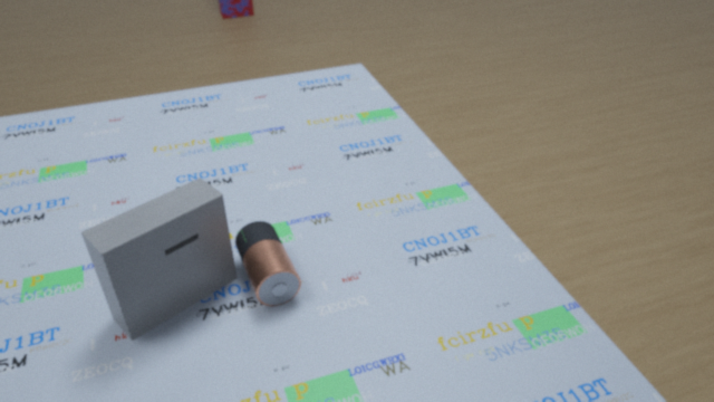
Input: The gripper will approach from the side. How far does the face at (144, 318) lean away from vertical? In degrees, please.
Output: 0
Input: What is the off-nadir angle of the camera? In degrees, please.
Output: 54
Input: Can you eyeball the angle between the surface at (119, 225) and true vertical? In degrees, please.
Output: 90
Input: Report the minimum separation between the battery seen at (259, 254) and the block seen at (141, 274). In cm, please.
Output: 0.5
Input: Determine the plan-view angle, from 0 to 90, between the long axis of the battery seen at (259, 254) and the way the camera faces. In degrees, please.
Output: 23
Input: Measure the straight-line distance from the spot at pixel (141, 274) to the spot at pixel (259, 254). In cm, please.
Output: 8.1
